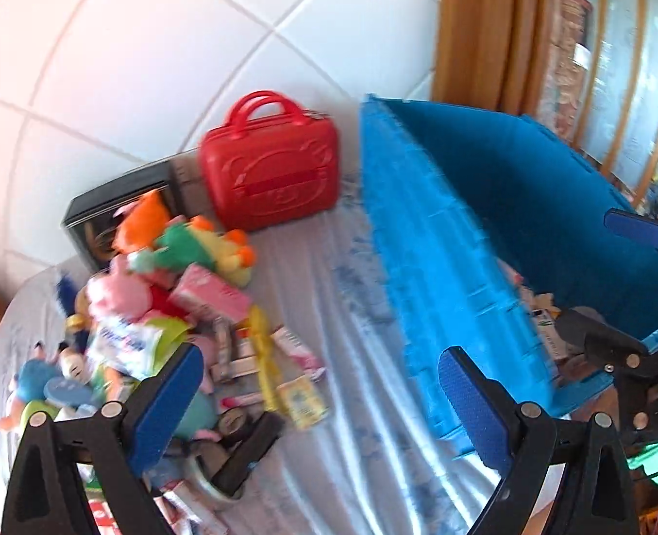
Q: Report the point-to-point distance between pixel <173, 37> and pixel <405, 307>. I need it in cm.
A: 66.9 cm
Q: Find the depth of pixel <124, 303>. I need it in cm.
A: 35.4 cm
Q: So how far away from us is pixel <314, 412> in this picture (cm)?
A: 39.3 cm
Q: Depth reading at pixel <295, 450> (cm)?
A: 36.5 cm
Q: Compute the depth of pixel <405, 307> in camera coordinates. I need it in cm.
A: 36.6 cm
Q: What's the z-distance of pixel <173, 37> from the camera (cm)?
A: 41.4 cm
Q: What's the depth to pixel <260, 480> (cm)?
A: 33.1 cm
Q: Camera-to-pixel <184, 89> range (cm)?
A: 51.1 cm
